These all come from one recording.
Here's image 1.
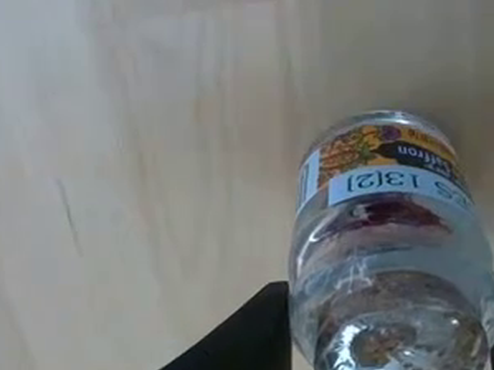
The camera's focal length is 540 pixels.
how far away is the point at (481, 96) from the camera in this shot It's 4.9 inches away.
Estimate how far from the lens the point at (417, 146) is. Close to 4.2 inches.
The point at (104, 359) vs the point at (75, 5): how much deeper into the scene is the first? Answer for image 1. 1.2 inches more distance.
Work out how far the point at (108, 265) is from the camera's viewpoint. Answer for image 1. 6.1 inches, roughly.
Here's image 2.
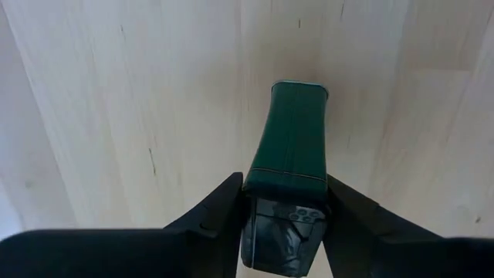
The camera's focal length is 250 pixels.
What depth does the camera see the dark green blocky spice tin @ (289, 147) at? I'd estimate 3.6 inches.
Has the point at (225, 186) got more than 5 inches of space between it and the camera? no
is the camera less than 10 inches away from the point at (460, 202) yes
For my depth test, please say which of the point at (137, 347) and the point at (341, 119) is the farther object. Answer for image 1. The point at (137, 347).
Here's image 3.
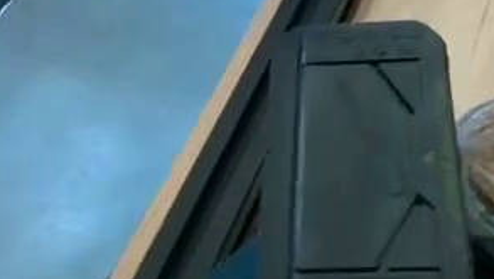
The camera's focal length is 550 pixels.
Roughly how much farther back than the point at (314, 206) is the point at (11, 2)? The point at (11, 2) is 60.1 inches farther back.
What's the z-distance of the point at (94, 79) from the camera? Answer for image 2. I'd estimate 6.3 inches.
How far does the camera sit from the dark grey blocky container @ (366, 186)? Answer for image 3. About 3.2 inches.
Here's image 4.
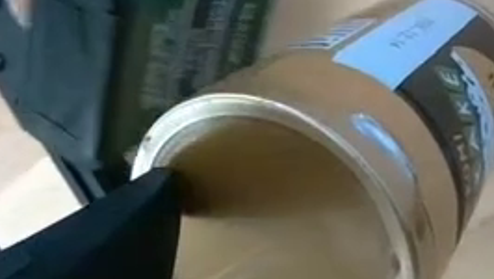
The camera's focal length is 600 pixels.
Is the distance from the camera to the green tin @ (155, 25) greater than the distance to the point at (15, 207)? no
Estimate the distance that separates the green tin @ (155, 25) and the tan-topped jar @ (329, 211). They're about 3.5 inches apart.
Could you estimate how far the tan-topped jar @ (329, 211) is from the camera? About 3.7 inches from the camera.
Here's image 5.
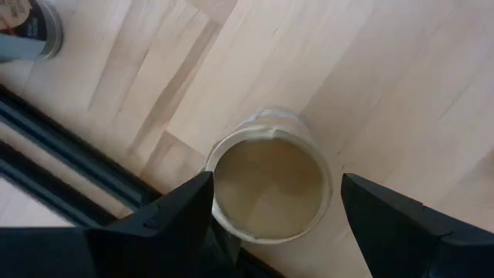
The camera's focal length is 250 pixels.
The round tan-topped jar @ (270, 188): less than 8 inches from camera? yes
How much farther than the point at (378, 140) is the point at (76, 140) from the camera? The point at (76, 140) is farther by 1.4 inches.
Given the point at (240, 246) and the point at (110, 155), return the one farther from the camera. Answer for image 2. the point at (110, 155)
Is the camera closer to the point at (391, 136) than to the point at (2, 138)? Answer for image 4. yes
